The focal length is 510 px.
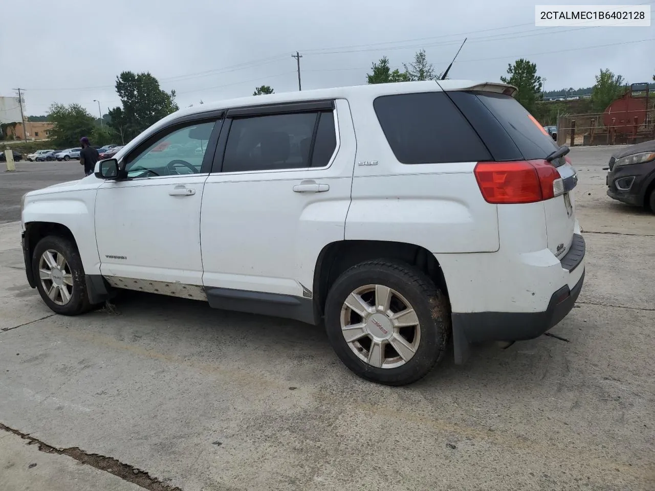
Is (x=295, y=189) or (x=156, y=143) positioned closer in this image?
(x=295, y=189)

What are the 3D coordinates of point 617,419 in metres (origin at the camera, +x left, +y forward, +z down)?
(-1.60, 2.84, 0.96)

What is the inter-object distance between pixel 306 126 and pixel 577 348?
8.30 ft

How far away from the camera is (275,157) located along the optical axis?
362cm

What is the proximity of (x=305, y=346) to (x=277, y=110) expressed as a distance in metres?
1.81

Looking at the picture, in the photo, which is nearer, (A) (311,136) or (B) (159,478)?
(B) (159,478)

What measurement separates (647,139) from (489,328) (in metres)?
30.5

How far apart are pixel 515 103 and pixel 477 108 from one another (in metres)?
0.68

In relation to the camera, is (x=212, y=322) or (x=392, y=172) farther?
(x=212, y=322)

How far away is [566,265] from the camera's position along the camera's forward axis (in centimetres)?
303

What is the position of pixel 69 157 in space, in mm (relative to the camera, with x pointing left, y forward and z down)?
(28005, 55969, -9594)

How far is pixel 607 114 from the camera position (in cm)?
3000

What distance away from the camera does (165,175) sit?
4.17 meters

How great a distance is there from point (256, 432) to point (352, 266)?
118 cm

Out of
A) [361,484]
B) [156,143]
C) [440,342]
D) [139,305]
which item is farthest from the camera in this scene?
[139,305]

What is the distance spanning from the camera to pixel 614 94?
155 ft

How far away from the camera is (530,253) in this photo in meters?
2.81

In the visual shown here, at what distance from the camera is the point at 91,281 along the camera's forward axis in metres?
4.66

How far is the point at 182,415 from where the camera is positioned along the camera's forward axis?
10.2 feet

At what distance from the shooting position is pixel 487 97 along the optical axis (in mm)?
3186

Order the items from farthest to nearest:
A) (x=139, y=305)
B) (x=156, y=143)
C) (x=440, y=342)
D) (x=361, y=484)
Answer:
(x=139, y=305), (x=156, y=143), (x=440, y=342), (x=361, y=484)

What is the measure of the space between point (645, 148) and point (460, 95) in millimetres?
6801

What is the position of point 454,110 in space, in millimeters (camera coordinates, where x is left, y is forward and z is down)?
(-750, 3037, -798)
